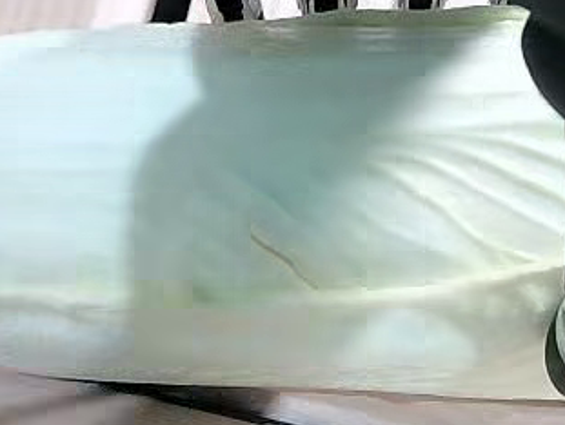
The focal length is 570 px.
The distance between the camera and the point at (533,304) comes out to 10.1cm.
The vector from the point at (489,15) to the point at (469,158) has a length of 3.3cm.
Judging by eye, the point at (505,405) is 13.8cm from the camera.
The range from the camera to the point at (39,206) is 11.6cm.
